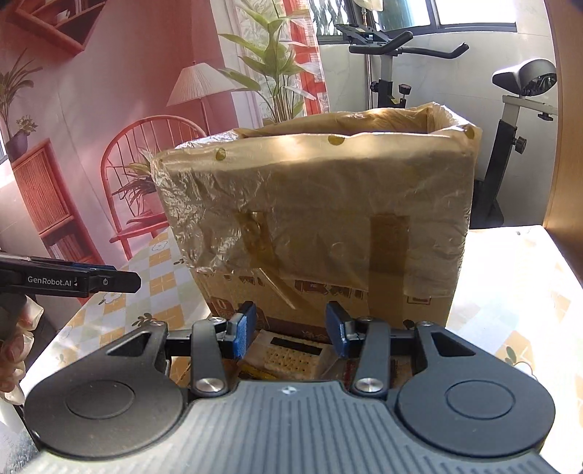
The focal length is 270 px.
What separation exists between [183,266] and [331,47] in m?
1.35

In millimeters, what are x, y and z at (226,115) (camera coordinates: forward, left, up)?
(843, 214, 425)

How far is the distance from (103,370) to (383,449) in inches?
2.68

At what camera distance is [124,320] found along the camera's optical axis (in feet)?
1.27

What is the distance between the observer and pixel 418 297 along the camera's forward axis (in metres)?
0.20

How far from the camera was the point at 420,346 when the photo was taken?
7.2 cm

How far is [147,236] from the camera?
886 millimetres

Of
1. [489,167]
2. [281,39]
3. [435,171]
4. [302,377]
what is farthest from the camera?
[281,39]

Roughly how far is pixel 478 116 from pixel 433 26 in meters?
0.54

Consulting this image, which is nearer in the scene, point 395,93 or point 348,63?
point 395,93

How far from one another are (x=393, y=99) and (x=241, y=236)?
1.07m

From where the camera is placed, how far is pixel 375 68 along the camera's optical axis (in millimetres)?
1279

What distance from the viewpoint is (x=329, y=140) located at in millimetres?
157

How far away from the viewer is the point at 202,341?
7.7 cm

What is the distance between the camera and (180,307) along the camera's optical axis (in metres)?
0.40

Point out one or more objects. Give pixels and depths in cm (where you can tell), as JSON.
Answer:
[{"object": "wooden panel", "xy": [568, 120]}, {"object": "exercise bike", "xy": [385, 91], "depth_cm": 98.7}, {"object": "cracker packet", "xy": [292, 355], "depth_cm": 26.7}]

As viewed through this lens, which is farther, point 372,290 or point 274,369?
point 274,369

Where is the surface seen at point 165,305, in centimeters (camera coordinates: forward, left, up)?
(40.6, 20.3, -10.8)
